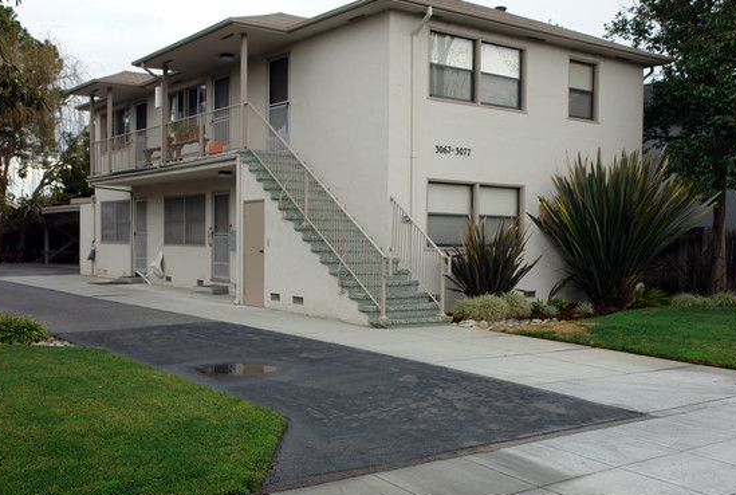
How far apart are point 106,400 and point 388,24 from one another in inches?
391

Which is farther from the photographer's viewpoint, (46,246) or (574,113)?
(46,246)

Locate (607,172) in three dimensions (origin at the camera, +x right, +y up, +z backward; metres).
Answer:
(5.16, 1.62, -15.69)

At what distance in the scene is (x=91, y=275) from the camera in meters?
24.4

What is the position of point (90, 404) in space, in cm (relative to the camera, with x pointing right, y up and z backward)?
(-239, -135, -618)

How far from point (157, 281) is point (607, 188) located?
505 inches

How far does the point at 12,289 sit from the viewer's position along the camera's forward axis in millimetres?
18432

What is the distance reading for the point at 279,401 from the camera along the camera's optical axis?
6.92 metres

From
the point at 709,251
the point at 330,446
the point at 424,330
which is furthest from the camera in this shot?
the point at 709,251

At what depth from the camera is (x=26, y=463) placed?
4670 mm

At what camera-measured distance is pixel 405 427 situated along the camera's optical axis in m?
6.18

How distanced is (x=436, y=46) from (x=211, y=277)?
330 inches

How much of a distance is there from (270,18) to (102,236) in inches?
448

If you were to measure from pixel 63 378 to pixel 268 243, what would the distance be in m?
7.99

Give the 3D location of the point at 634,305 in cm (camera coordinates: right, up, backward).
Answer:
(578, -125, -1582)

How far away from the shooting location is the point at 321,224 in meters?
14.4

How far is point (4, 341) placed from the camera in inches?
377

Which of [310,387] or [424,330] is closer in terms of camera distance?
[310,387]

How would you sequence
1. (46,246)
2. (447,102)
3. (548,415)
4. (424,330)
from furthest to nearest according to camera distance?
(46,246) > (447,102) > (424,330) > (548,415)

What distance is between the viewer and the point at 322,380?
312 inches

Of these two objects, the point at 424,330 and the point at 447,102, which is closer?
the point at 424,330

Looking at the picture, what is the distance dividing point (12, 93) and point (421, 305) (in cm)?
756

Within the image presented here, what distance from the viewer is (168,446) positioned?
5.16 metres
